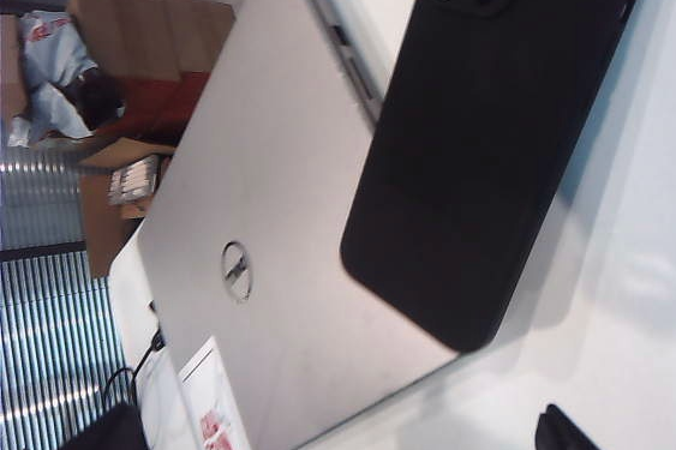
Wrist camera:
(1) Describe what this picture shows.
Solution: A black phone leans against a closed silver laptop on a white surface, with cardboard boxes and a corrugated, shiny surface in the background.
(2) Vertically, in the gripper's view, how far is the phone at (492, 130) from the jaws' center line?
Solution: up 3 mm
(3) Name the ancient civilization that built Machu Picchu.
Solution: The Inca built Machu Picchu.
(4) Is the phone at (492, 130) leftward or rightward of the gripper?
Solution: right
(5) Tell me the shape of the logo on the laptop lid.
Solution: The logo is round.
